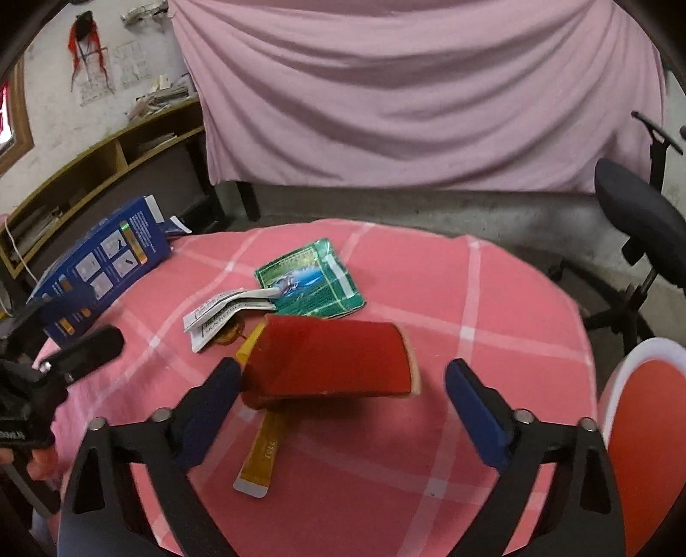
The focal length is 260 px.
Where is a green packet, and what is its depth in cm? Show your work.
Pixel: (317, 287)
Edge pixels: (276, 306), (345, 268)
Span in pixels = sqrt((345 - 276)^2 + (306 - 268)^2) = 79 px
Physical span ≈ 5.8 cm
Depth = focal length * physical span / span in pixels = 260 * 5.8 / 79 = 19.1 cm
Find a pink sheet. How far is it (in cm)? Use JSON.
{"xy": [506, 95], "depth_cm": 52.0}
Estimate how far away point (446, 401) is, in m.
0.124
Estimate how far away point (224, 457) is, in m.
0.108
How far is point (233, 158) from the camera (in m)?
0.956
